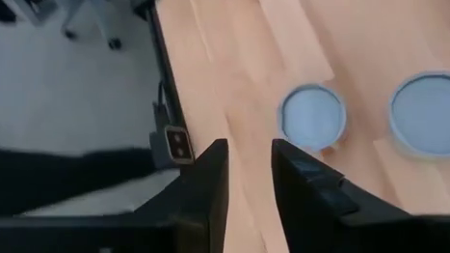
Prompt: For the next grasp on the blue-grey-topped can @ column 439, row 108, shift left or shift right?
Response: right

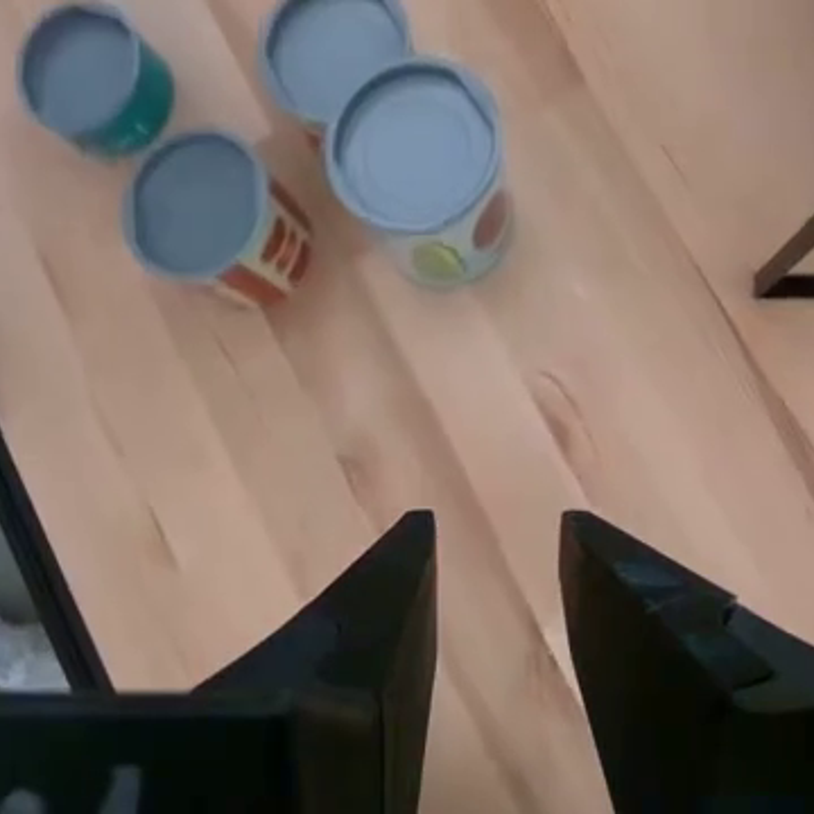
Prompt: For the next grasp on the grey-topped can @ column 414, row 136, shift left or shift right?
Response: left

